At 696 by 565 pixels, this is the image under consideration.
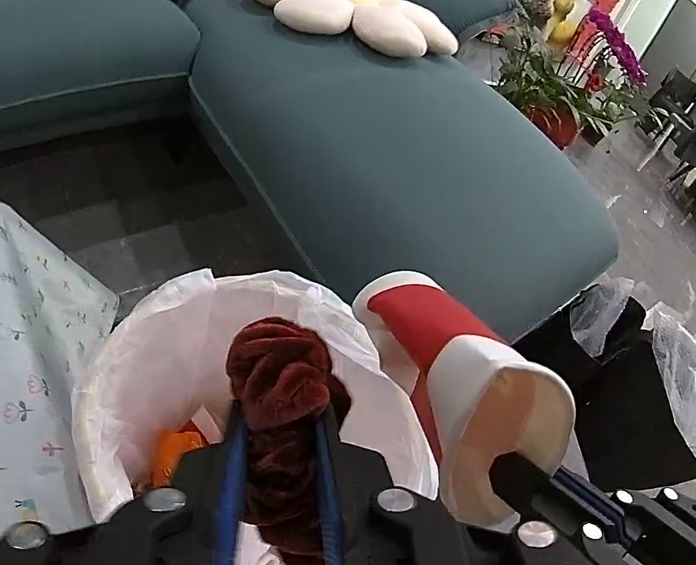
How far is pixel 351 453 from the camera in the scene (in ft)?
0.307

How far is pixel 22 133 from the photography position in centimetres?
67.0

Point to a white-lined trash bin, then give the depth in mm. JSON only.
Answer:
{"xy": [122, 360], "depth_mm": 294}

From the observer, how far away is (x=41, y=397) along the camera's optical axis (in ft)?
0.870

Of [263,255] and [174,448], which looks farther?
[263,255]

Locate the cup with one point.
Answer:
(458, 383)

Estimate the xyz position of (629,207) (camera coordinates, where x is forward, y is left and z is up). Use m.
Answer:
(2.509, -1.811, 0.476)

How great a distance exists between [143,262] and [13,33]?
0.541 m

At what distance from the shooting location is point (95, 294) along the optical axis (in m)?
0.510

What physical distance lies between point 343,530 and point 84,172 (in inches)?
44.00

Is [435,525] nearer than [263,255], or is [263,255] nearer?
[435,525]

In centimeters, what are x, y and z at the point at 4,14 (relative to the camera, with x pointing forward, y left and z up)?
(58.2, 62.7, 52.8)

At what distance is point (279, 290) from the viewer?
0.375m

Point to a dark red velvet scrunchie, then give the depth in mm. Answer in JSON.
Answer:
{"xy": [283, 375], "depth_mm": 108}

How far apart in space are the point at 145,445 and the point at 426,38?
95.7cm

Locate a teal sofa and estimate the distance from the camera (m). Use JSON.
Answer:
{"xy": [391, 144], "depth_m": 0.683}

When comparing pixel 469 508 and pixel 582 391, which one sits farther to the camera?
pixel 582 391

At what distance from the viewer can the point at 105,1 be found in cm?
71.5

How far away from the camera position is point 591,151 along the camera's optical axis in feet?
9.005

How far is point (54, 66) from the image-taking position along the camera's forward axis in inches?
24.45

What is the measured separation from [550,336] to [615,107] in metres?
2.076
